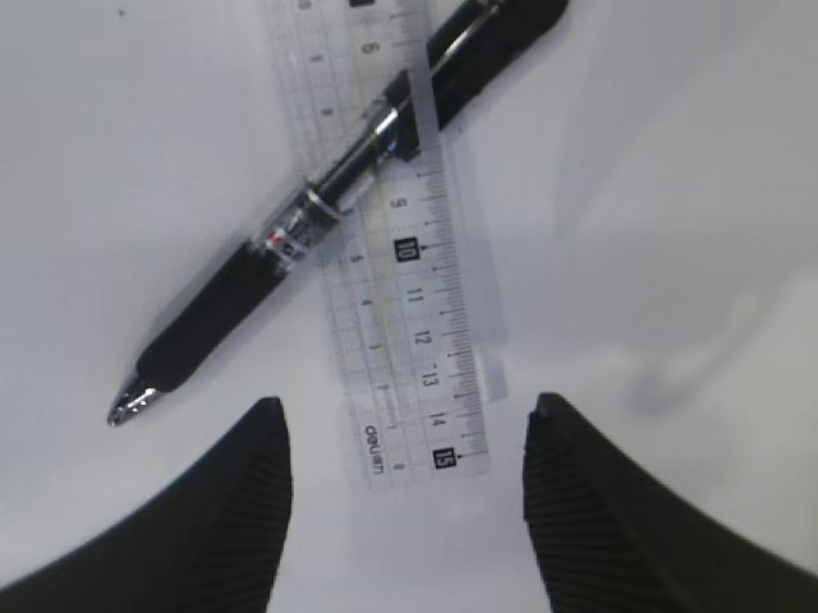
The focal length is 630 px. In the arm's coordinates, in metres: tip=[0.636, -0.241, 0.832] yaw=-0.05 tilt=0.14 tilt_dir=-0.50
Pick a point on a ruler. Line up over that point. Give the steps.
Ruler: at (403, 244)
Going straight down, the gripper lands at: (386, 331)
Gap right in the picture ≈ 0.005 m
Gap up in the picture ≈ 0.021 m
Picture right, in the arm's axes = (cos(yaw), sin(yaw)) = (cos(-0.05), sin(-0.05)) = (0.999, -0.050)
Picture up, in the arm's axes = (-sin(yaw), cos(yaw)) = (0.050, 0.999)
Move = gap right × picture right + gap up × picture up = 0.005 × (0.999, -0.050) + 0.021 × (0.050, 0.999) = (0.006, 0.021) m
Goal = tip + move = (0.636, -0.241) + (0.006, 0.021) = (0.642, -0.220) m
Length of the move = √(0.006² + 0.021²) = 0.022 m
Lined up before moving (within 0.02 m)? 0.022 ≥ 0.02, so no
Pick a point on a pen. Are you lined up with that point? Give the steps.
Pen: at (340, 190)
Going straight down, the gripper lands at: (386, 331)
Gap right in the picture ≈ -0.009 m
Gap up in the picture ≈ 0.035 m
Picture right, in the arm's axes = (cos(yaw), sin(yaw)) = (cos(-0.05), sin(-0.05)) = (0.999, -0.050)
Picture up, in the arm's axes = (-sin(yaw), cos(yaw)) = (0.050, 0.999)
Move = gap right × picture right + gap up × picture up = -0.009 × (0.999, -0.050) + 0.035 × (0.050, 0.999) = (-0.007, 0.035) m
Goal = tip + move = (0.636, -0.241) + (-0.007, 0.035) = (0.629, -0.206) m
Length of the move = √((-0.007)² + 0.035²) = 0.036 m
Lined up (within 0.02 m)? 0.036 ≥ 0.02, so no
